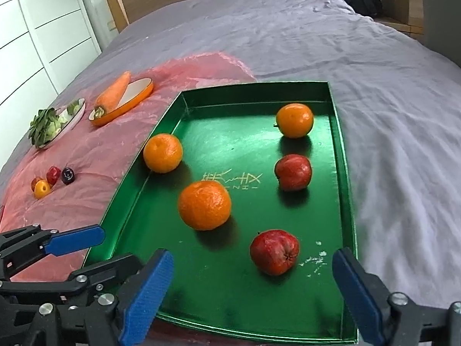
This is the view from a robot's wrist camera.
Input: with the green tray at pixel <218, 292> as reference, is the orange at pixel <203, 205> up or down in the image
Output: up
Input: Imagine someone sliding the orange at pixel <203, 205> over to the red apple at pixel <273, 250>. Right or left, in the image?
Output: right
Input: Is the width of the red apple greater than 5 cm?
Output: no
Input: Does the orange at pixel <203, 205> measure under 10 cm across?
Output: yes
